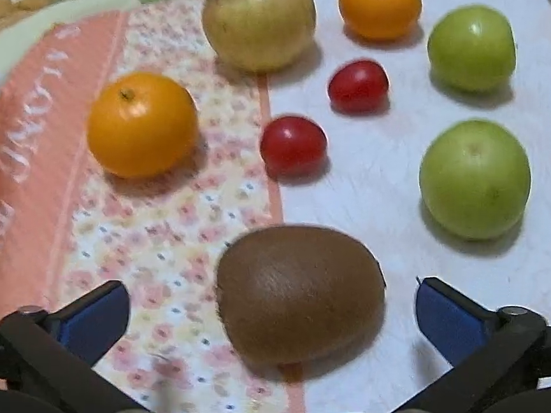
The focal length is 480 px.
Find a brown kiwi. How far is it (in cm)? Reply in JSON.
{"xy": [300, 292], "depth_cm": 15.6}
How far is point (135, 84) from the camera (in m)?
0.23
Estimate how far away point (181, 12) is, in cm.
37.3
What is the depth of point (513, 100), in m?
0.27
